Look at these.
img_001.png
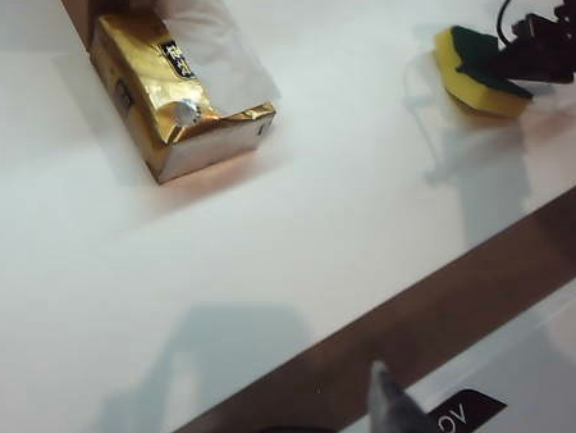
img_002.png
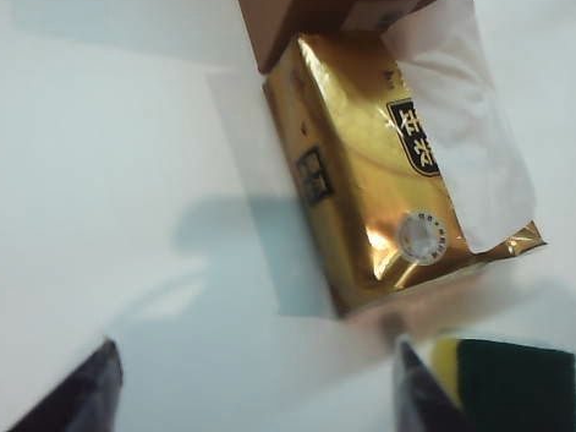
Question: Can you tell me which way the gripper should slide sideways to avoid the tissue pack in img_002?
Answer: left

